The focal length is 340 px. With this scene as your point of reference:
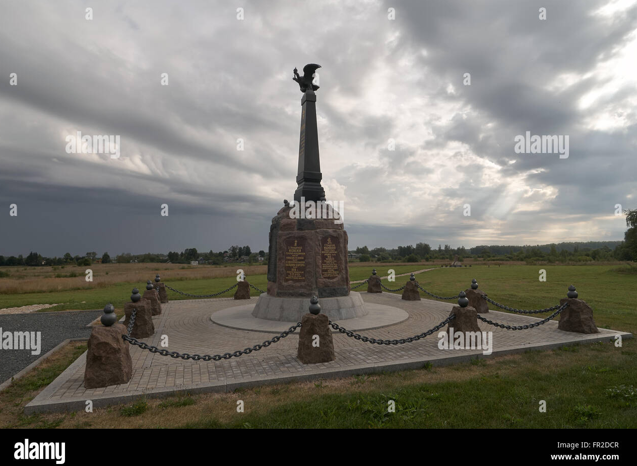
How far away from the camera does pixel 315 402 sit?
475 centimetres

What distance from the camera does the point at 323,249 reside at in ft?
36.3

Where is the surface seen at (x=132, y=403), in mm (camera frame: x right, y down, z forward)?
(-2737, 2516, 4926)

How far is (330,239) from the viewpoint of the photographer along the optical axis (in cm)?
1114

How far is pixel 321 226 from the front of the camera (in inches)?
439

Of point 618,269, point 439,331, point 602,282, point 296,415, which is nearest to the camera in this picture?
point 296,415

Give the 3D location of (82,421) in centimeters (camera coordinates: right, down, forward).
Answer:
(-312, 250, 443)

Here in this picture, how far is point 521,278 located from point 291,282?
84.5 feet

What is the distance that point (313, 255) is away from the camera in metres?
10.8

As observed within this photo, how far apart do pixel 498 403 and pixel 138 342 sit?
593cm

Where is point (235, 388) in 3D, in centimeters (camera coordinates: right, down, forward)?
(-135, 252, 541)

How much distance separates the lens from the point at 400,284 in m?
26.6

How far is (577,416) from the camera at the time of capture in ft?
14.2

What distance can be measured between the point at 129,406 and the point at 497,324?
24.4 feet

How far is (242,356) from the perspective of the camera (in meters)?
7.16

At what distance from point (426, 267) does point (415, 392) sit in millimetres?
48430

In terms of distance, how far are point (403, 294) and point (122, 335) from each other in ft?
41.3

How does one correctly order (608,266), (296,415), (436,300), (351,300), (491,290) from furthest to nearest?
(608,266) → (491,290) → (436,300) → (351,300) → (296,415)

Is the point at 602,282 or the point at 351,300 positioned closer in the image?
the point at 351,300

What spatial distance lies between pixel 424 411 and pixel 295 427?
5.70ft

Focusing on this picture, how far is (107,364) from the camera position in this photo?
545 centimetres

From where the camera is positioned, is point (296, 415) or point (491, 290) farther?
point (491, 290)

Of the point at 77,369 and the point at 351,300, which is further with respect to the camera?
the point at 351,300
